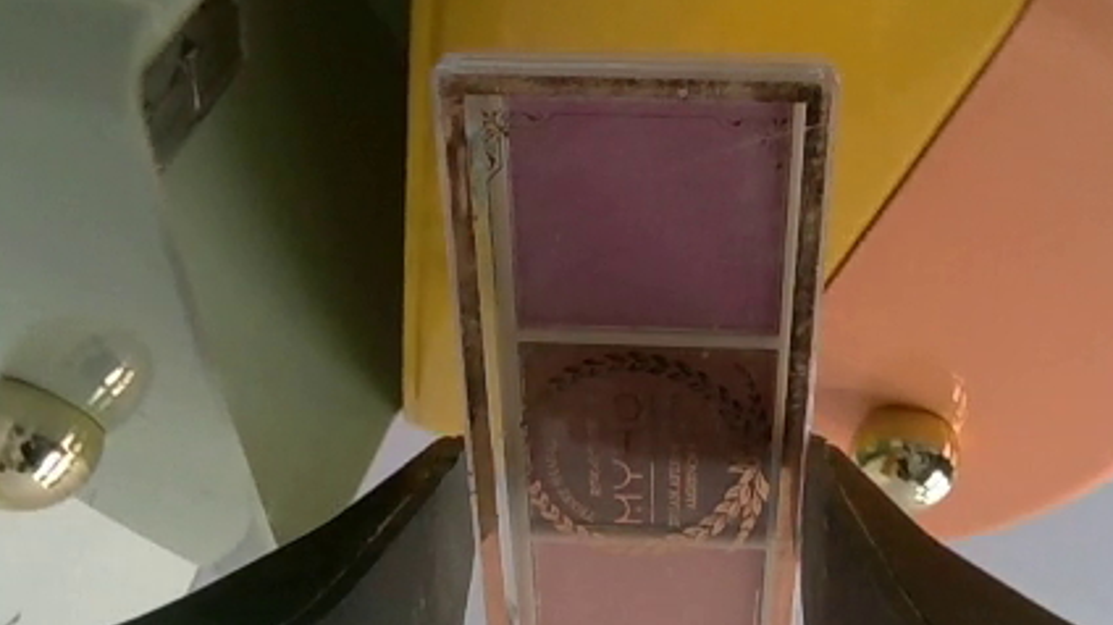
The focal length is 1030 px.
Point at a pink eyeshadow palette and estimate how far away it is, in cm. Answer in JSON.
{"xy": [633, 200], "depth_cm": 12.1}
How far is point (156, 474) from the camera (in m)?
0.199
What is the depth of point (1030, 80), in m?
0.134
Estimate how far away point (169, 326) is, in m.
0.133
